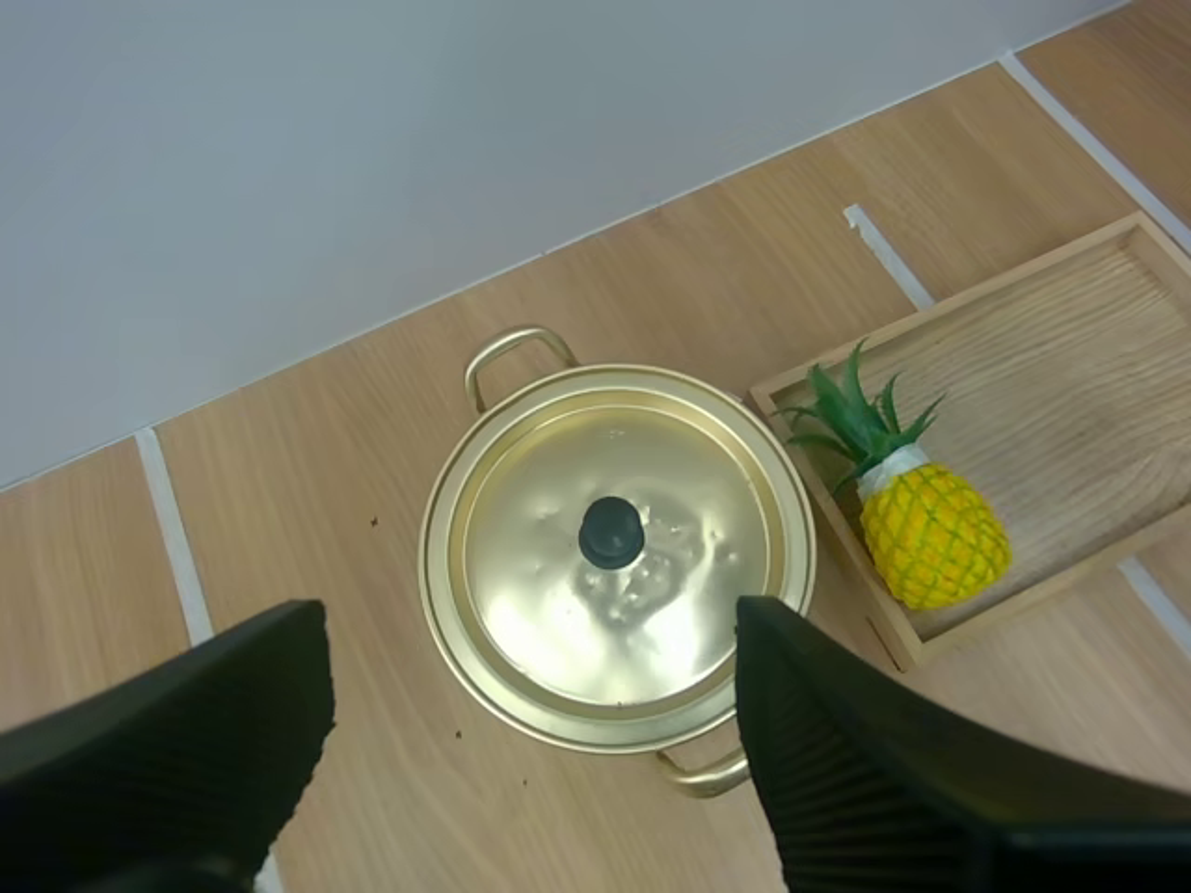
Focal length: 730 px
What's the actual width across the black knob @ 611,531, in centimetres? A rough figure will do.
3 cm.
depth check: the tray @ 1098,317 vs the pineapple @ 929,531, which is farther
The tray.
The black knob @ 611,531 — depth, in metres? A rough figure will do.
0.29 m.
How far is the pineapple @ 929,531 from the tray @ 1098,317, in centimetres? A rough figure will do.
20 cm.
